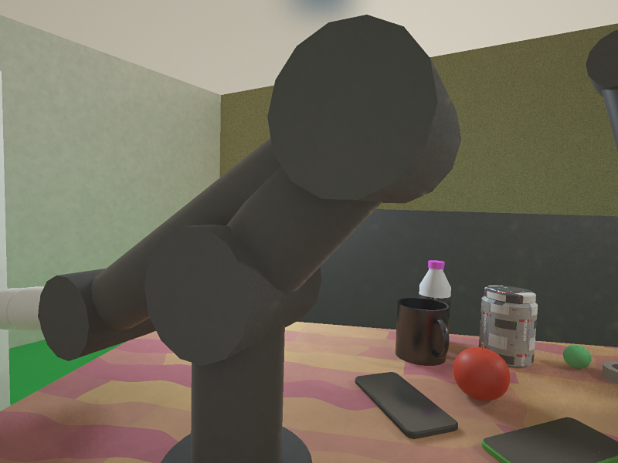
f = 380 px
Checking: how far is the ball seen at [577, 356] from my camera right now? 63.0 centimetres
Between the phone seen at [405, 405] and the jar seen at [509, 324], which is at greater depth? The jar
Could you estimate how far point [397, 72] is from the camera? 20.1 centimetres
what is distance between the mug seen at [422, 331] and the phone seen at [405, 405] 16.8 centimetres
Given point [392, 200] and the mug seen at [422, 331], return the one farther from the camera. The mug seen at [422, 331]
